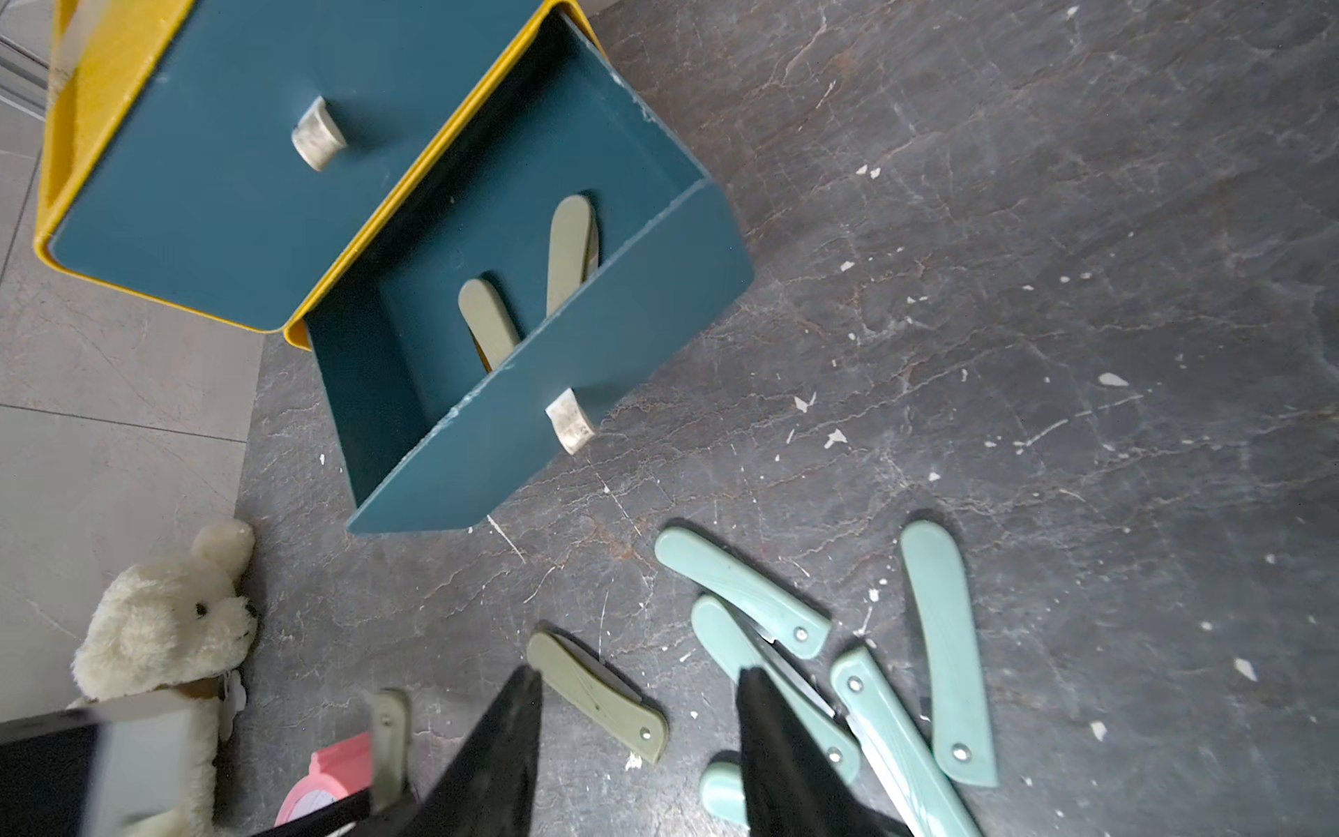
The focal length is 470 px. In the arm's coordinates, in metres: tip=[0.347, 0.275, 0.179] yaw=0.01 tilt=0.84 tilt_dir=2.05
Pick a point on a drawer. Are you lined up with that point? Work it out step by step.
Drawer: pixel (448, 437)
Going straight down, the gripper lands at: (791, 611)
Error right in the image ≈ -0.093 m
Error up in the image ≈ 0.063 m
Image right, in the arm's axes = (cos(yaw), sin(yaw)) = (cos(0.01), sin(0.01)) = (1.000, 0.010)
Image up, in the arm's axes = (-sin(yaw), cos(yaw)) = (-0.010, 1.000)
Move = error right × image right + error up × image up = -0.093 × (1.000, 0.010) + 0.063 × (-0.010, 1.000) = (-0.094, 0.062) m
New position = tip + move = (0.347, 0.275) + (-0.094, 0.062) = (0.253, 0.337) m
Distance to move = √((-0.094)² + 0.062²) = 0.113 m
Lined up (within 0.02 m)? 0.113 ≥ 0.02, so no
